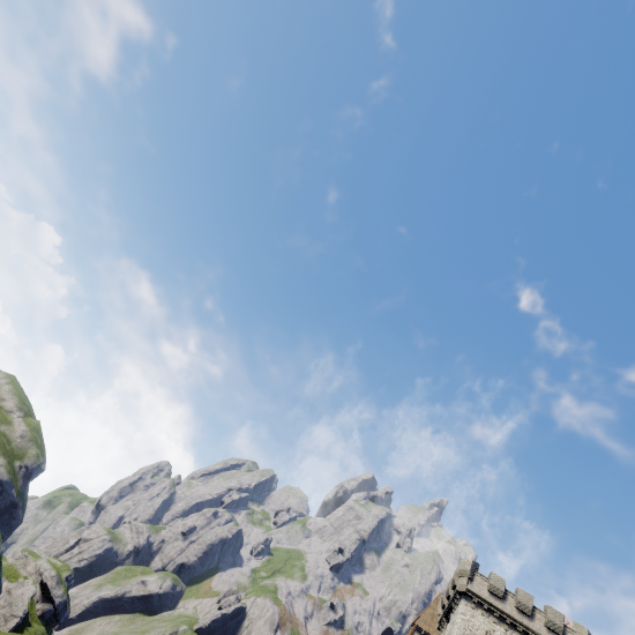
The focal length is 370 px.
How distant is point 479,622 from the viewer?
34544 millimetres

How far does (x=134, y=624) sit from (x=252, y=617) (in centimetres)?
2325

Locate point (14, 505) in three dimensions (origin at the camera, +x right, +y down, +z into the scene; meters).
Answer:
(-51.61, 31.98, 61.27)

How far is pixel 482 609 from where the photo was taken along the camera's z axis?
3550 centimetres

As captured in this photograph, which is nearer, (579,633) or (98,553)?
(579,633)

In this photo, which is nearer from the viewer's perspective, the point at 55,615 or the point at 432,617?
the point at 432,617

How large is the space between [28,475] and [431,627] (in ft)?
229

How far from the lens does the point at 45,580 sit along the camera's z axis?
161ft

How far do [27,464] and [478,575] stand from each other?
74193 mm

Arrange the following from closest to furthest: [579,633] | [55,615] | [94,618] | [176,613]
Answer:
[579,633] < [55,615] < [94,618] < [176,613]

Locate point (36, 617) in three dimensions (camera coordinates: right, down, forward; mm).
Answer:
(-36562, 38945, 46640)

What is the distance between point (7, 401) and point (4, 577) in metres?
36.6

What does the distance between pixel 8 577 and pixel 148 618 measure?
36601 millimetres

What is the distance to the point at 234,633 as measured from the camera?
74.4 meters

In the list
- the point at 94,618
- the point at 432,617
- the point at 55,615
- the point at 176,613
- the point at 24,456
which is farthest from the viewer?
the point at 176,613

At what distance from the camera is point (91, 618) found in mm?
70090

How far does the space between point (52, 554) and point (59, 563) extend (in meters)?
31.0

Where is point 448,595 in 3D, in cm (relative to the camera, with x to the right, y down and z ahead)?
(1424, 3041, 4025)

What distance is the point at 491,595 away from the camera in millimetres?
36103

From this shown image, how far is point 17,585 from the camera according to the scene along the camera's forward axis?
4528 centimetres

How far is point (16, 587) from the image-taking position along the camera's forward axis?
4515 cm

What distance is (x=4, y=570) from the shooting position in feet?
160
